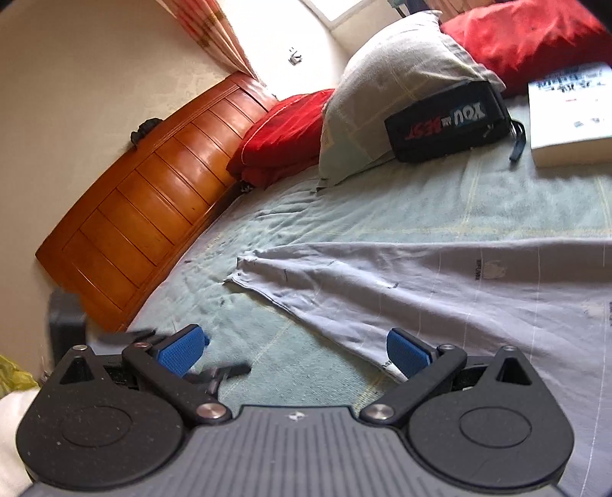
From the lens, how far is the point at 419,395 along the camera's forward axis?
62 millimetres

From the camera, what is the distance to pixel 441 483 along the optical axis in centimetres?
3.4

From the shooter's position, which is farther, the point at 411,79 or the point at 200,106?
the point at 200,106

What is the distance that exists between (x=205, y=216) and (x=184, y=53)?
1043 millimetres

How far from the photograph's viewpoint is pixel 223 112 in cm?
133.0

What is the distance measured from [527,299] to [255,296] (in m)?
0.38

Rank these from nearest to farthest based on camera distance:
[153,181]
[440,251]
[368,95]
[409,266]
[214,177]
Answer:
1. [440,251]
2. [409,266]
3. [368,95]
4. [153,181]
5. [214,177]

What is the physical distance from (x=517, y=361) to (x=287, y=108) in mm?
1169

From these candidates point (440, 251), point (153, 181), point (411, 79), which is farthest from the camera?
point (153, 181)

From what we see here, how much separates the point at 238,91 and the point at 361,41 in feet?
4.32

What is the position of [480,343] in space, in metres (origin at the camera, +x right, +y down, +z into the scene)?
(0.122, 0.054, 0.157)

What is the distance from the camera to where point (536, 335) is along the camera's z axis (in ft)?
0.43

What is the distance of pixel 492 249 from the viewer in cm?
19.2

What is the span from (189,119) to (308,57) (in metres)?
1.20

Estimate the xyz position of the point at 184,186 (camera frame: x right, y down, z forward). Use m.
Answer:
(-0.527, -0.355, 1.219)

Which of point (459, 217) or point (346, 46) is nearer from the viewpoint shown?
point (459, 217)

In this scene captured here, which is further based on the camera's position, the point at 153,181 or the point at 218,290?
the point at 153,181

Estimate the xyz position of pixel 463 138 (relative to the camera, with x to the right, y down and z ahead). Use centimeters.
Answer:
(24.1, -18.1, 33.6)

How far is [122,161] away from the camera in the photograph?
1.08 metres

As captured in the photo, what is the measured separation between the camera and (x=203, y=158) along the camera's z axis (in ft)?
4.16

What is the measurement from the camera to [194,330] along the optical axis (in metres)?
0.12

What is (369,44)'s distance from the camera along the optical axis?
0.60 meters

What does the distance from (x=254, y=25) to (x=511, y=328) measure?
7.504 ft
